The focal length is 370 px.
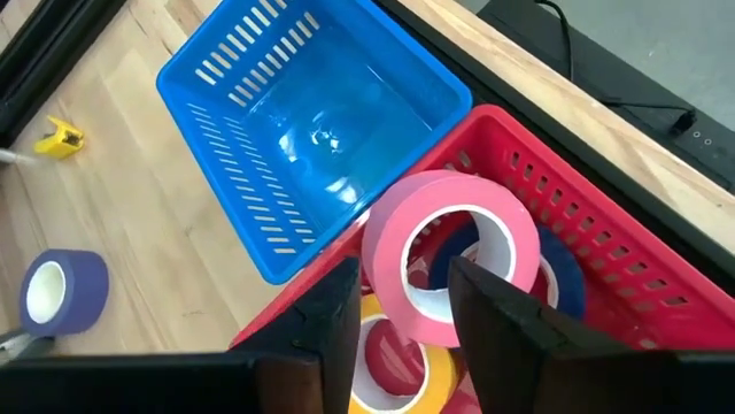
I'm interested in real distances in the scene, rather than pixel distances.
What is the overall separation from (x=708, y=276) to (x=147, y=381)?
6.96 inches

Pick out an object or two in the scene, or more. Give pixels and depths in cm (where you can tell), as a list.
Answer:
- pink tape roll [450,255]
- red bin [597,247]: 13.6 cm
- yellow roll [391,366]: 17.8 cm

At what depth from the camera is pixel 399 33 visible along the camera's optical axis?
15.7 cm

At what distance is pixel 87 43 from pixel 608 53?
63.0 cm

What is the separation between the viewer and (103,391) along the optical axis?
3.5 cm

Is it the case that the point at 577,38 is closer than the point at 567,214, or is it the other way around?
the point at 567,214

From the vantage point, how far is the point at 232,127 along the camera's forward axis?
23.5 centimetres

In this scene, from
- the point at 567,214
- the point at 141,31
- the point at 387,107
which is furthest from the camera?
the point at 141,31

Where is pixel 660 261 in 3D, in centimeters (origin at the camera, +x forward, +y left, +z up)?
(11.0, -8.6, -1.6)

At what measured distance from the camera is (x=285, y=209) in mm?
206

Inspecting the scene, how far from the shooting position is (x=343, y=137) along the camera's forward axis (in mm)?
225

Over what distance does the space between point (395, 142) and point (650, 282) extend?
135 millimetres

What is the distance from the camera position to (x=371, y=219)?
135mm

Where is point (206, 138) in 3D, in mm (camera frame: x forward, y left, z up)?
(202, 92, 38)

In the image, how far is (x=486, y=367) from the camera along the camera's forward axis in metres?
0.079

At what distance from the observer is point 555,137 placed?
0.530 feet

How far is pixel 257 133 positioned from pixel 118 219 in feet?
0.473

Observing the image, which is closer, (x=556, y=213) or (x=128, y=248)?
(x=556, y=213)
